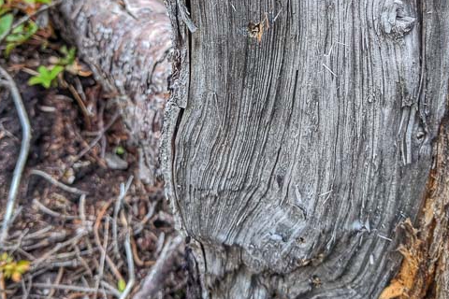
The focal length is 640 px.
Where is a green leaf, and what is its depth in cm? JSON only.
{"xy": [46, 76], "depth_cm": 98.0}
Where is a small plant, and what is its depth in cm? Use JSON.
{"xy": [56, 68], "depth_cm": 100.6}
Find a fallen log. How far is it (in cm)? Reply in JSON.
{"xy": [120, 43], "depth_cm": 90.7}
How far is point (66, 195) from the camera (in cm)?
94.4
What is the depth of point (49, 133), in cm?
98.3
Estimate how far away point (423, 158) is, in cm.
60.7
